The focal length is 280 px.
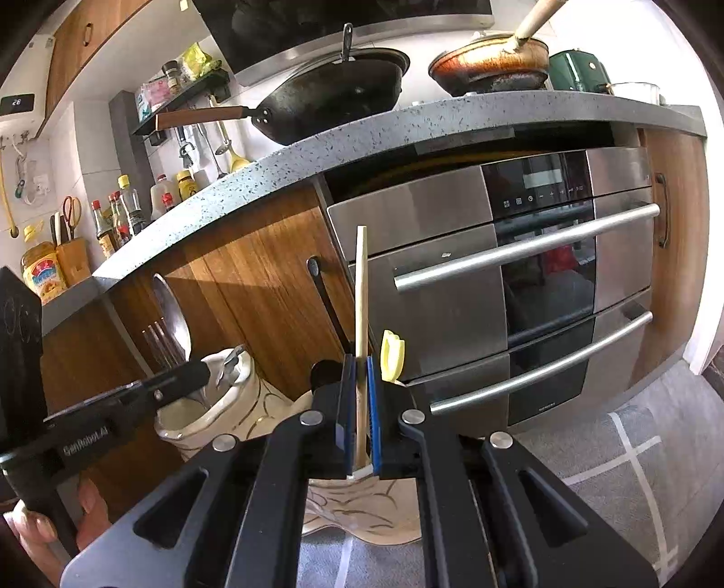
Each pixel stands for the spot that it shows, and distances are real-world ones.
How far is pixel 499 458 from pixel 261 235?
34.7 centimetres

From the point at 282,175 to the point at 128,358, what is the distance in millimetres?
482

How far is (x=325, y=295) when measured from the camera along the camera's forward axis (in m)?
0.35

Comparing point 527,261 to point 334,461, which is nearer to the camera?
point 334,461

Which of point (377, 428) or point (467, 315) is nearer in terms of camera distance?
point (377, 428)

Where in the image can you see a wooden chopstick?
(360, 290)

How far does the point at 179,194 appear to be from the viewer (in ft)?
2.50

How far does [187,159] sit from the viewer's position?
741 mm

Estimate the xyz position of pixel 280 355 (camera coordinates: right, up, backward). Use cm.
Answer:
(-12.1, -9.1, -41.3)

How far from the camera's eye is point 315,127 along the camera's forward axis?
0.47 metres

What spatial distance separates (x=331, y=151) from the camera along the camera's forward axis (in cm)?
26.9

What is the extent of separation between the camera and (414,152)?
389mm

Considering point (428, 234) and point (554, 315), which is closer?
point (428, 234)

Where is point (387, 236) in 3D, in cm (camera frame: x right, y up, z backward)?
(3.5, 7.4, -33.6)

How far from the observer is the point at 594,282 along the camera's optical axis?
34.6cm

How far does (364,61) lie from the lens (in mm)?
368

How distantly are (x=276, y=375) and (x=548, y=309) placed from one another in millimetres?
454

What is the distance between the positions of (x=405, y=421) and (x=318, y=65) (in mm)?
525
